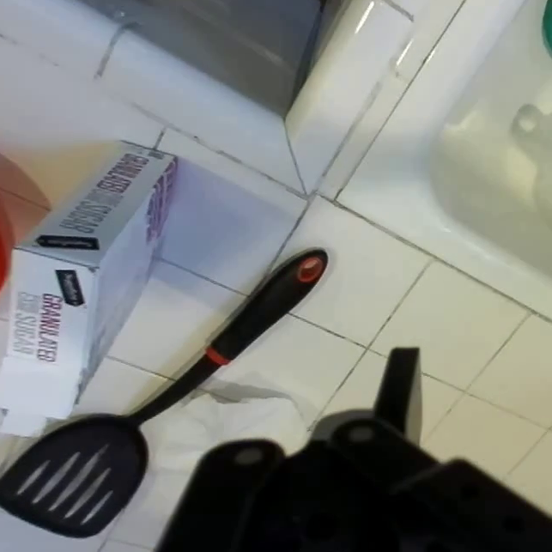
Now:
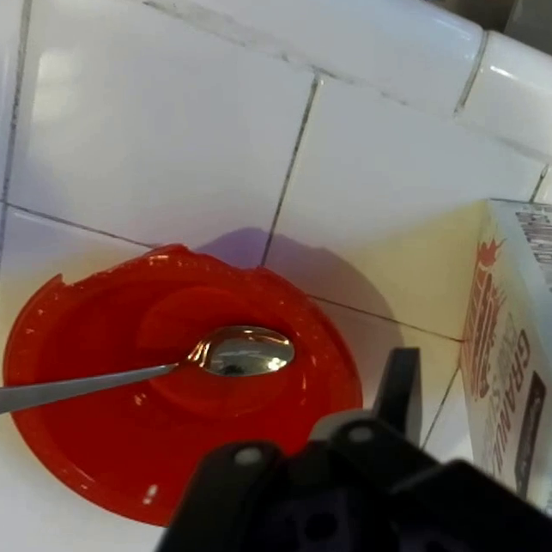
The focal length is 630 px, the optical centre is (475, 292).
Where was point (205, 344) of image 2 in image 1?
out of view
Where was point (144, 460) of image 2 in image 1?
out of view
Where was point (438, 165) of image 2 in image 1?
[84, 111]
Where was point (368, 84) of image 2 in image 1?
[28, 46]
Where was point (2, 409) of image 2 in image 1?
out of view
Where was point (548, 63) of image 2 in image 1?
[166, 59]
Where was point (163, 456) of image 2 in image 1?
out of view
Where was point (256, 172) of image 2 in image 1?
out of view
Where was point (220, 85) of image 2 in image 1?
out of view
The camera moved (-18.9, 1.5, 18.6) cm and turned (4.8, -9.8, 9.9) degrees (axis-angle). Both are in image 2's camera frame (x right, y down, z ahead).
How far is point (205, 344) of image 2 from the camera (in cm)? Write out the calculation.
In image 1: out of view, so can't triangulate
Depth by eye ≈ 31.1 cm
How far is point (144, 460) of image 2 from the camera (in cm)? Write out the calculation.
In image 1: out of view, so can't triangulate
Depth by eye ≈ 31.6 cm
